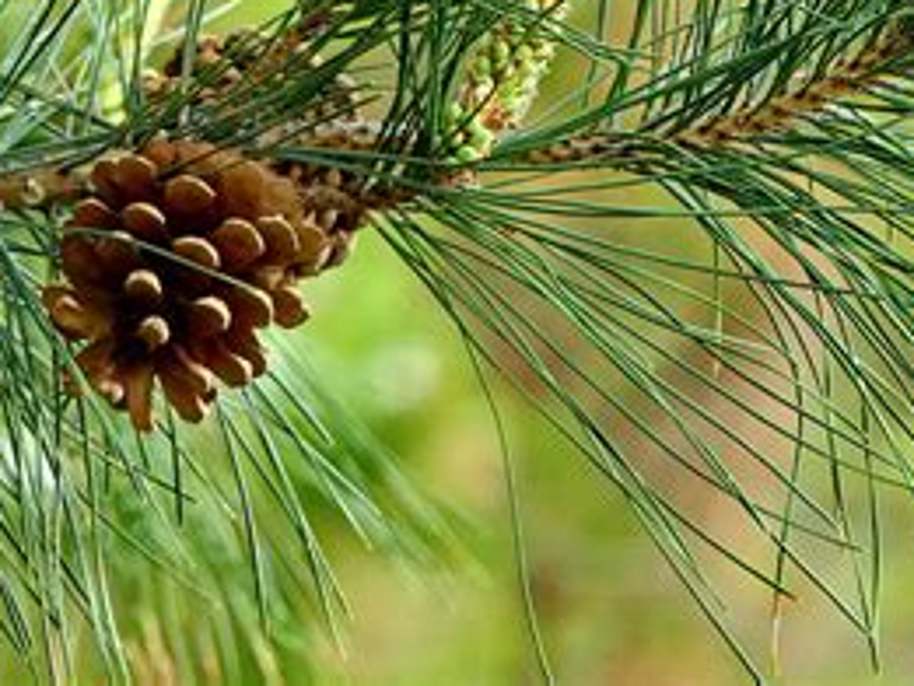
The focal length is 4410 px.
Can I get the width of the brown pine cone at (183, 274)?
~5.8 cm
